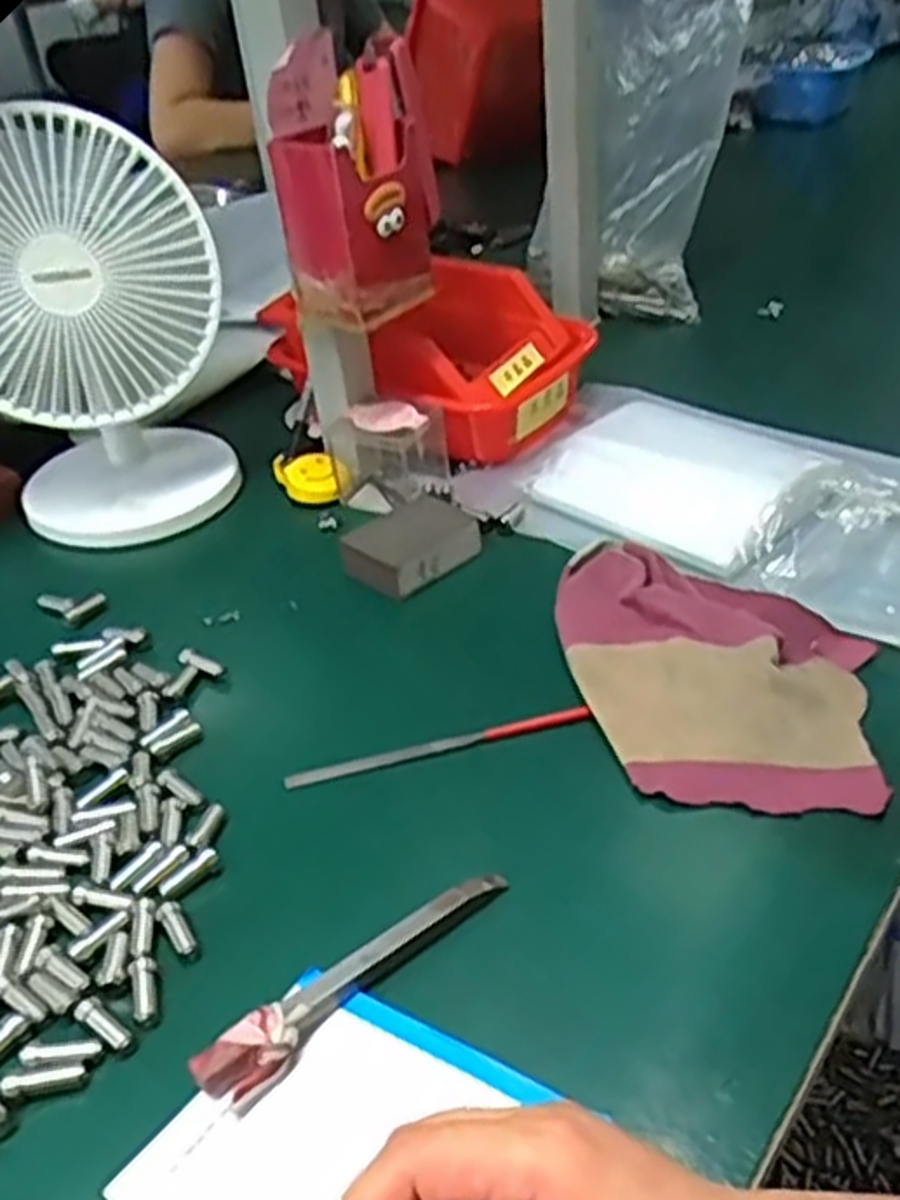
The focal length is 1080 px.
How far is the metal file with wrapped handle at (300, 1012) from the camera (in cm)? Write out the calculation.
Edge pixels: (213, 1100), (482, 876)
Real size ≈ 13.6 cm
Size in the image = √((482 − 213)² + (1100 − 876)²) = 350 px
Depth = focal length × real size / size in the image = 1080 × 13.6 / 350 = 42.0 cm
